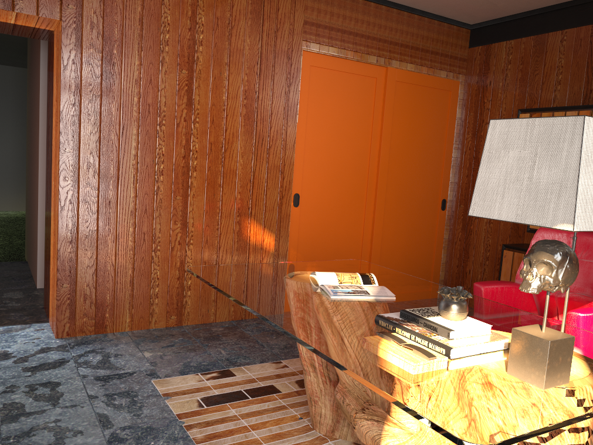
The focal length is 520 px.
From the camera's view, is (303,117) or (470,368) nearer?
(470,368)

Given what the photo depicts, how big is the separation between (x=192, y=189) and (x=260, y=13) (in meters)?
1.35

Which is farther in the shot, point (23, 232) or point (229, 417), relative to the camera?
point (23, 232)

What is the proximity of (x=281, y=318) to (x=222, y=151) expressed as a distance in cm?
204

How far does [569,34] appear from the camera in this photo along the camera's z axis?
398 cm

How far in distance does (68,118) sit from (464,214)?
3440 mm

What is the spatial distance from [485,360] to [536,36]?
3.50 meters

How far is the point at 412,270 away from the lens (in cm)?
484

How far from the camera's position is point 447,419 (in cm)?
122

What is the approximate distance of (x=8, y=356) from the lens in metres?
2.97

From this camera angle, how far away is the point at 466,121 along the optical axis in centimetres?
483

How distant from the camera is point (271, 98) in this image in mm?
3848

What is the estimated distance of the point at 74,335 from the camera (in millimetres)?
3356

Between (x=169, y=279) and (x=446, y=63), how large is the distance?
3.07 m

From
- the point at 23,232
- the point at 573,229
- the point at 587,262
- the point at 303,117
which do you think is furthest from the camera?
the point at 23,232

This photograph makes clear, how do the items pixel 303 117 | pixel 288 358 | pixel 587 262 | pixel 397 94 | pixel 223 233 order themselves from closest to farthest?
pixel 587 262 < pixel 288 358 < pixel 223 233 < pixel 303 117 < pixel 397 94

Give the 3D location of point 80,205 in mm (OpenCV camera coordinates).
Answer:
(-1358, -105, 3271)

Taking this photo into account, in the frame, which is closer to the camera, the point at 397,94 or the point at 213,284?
the point at 213,284

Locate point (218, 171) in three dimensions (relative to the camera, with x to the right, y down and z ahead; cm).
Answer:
(-56, -37, 371)

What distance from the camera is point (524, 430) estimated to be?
1198 mm

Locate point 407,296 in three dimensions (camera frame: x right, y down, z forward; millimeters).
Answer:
(513, 342, 2397)

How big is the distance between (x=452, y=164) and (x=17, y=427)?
13.3 ft

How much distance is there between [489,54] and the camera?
4608 millimetres
